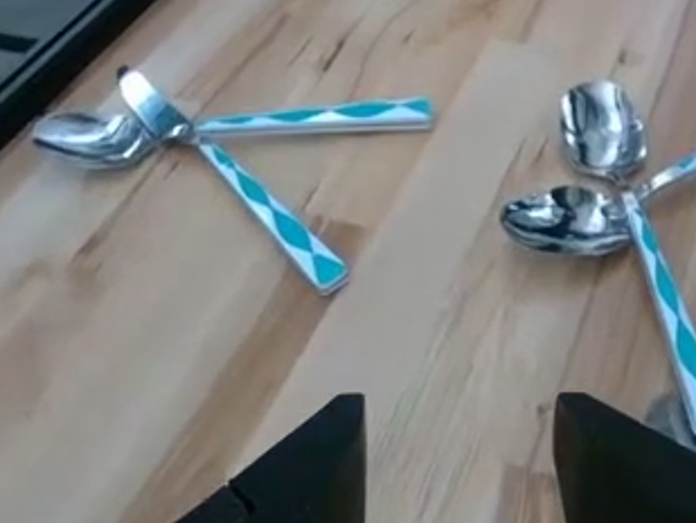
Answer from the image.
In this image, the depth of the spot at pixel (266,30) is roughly 44.8 centimeters.
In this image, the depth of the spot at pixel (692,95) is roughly 34.7 centimeters.
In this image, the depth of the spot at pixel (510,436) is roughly 25.3 centimeters.
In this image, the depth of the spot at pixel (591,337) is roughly 27.3 centimeters.
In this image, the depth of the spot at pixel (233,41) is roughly 44.5 centimeters.
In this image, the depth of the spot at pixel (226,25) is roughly 45.8 centimeters.
